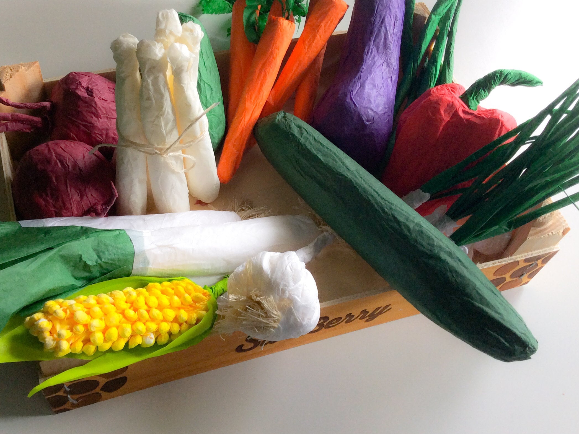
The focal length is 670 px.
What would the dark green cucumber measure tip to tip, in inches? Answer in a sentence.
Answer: I'd say 9.8 inches.
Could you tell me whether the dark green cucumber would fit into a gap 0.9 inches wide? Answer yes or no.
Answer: No.
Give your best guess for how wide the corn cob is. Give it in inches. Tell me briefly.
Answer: Maybe 1.4 inches.
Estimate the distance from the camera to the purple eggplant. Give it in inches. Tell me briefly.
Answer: Approximately 21.5 inches.
